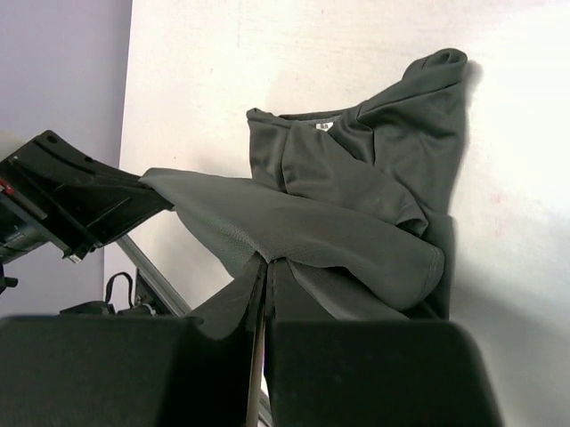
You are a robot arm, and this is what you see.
**Question:** Estimate the distance from the camera to the spot at (186, 282).
**Answer:** around 0.544 metres

**Question:** I need to know: is the spot at (504, 245) nearer the camera than the spot at (252, 399) is? (yes/no)
**Answer:** no

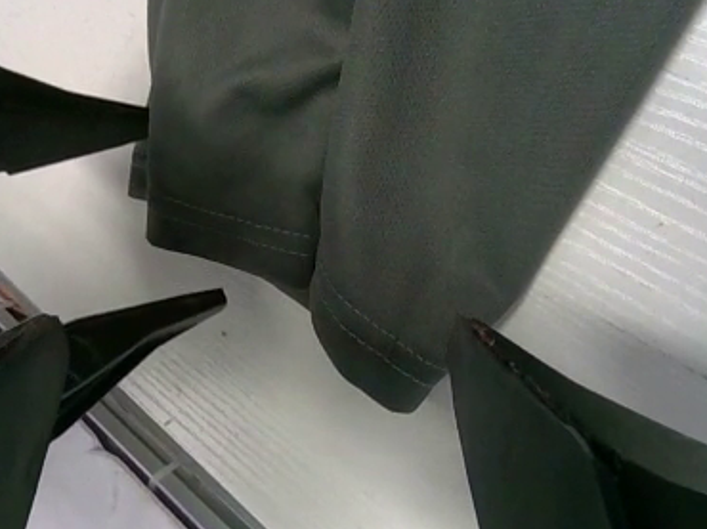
**Question:** Estimate the distance from the camera to the spot at (79, 516).
**Answer:** around 0.389 metres

**Question:** I need to know: is the spot at (409, 407) nearer the camera than the spot at (629, 232) is? (yes/no)
**Answer:** no

